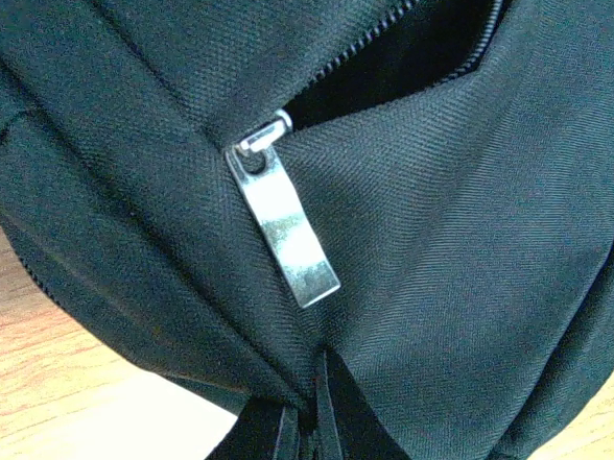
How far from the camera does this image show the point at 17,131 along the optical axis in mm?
88

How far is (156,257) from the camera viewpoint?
0.306 feet

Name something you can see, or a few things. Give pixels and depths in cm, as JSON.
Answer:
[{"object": "large black cloth backpack", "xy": [446, 249], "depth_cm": 14.4}]

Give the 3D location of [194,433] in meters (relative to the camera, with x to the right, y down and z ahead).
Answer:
(-0.047, 0.084, 0.168)

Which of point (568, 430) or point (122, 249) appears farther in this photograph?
point (568, 430)

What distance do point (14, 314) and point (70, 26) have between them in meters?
0.112

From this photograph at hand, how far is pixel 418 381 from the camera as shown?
5.77 inches

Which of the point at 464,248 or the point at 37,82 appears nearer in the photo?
the point at 37,82

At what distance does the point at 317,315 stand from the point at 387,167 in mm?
46

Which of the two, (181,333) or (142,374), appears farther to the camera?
(142,374)

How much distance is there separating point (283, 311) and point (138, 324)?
0.116 feet

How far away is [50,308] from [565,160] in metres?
0.212

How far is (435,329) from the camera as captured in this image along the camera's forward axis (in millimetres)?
149

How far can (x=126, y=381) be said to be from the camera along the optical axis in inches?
6.33

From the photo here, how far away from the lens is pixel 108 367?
0.159 metres

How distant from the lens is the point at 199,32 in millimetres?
92

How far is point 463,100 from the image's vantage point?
0.399ft

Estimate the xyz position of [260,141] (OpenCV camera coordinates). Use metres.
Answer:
(-0.012, -0.022, 0.102)
